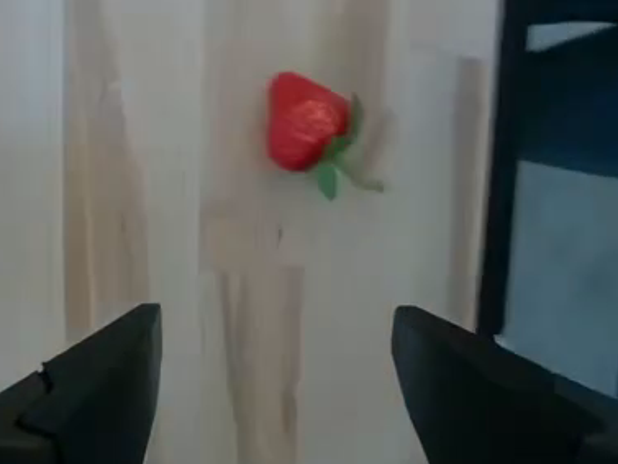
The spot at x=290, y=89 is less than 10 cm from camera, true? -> No.
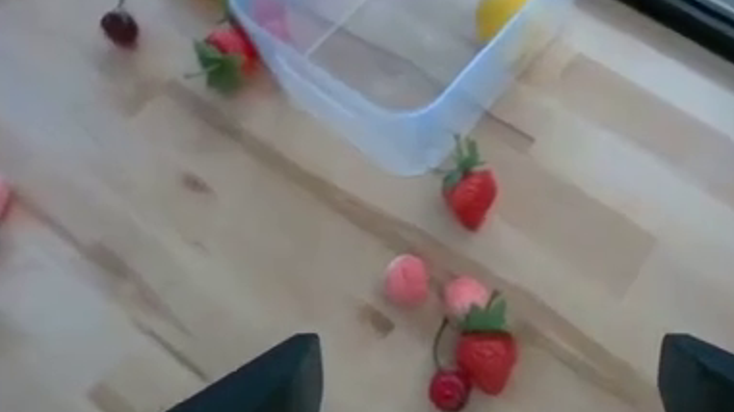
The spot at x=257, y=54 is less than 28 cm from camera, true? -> No.
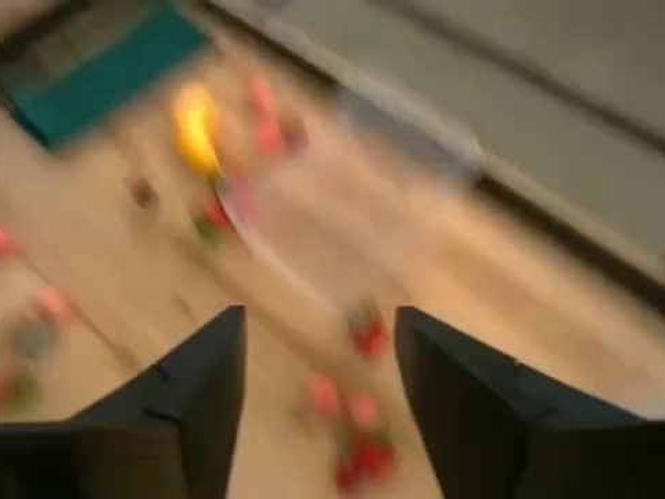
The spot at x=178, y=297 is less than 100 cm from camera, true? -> Yes.
